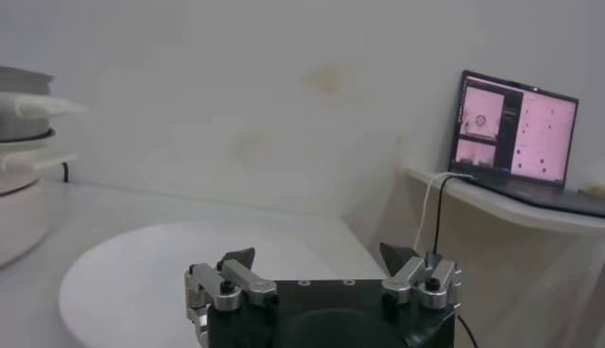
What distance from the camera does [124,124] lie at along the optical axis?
0.648 metres

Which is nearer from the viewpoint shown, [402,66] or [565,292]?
[402,66]

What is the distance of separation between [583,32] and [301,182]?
828 mm

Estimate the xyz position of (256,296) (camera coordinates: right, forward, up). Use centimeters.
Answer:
(-2.3, 14.6, -5.5)

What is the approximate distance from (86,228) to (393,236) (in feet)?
2.206

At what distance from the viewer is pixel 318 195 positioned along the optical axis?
759 mm

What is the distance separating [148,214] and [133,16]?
391 millimetres

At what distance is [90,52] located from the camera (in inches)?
24.05

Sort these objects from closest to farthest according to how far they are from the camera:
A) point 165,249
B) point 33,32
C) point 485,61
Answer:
point 165,249
point 33,32
point 485,61

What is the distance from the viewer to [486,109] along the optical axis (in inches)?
30.22

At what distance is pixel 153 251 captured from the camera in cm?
43.1

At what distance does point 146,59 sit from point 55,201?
1.051 ft

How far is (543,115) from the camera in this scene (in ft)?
2.639

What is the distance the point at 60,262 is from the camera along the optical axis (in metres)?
0.386

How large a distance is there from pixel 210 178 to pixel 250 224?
161 millimetres

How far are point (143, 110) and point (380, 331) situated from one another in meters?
0.671

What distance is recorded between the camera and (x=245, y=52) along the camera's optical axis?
0.659 meters

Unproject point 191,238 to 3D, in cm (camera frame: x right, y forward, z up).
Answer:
(-17.6, 48.1, -9.1)

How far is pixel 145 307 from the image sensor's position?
1.072ft

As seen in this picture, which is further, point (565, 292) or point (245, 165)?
point (565, 292)

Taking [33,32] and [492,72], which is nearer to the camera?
[33,32]

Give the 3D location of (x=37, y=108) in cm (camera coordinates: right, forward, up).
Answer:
(-27.5, 31.6, 7.3)

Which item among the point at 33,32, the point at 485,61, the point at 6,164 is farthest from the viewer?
the point at 485,61
